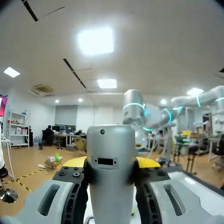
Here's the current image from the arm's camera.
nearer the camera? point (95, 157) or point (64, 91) Closer: point (95, 157)
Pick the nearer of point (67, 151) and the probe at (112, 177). The probe at (112, 177) is nearer the lens.
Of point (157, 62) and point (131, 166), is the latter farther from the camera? No
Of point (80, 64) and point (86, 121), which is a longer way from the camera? I think point (86, 121).
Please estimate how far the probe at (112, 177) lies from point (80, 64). Best guess: 2.62 m.
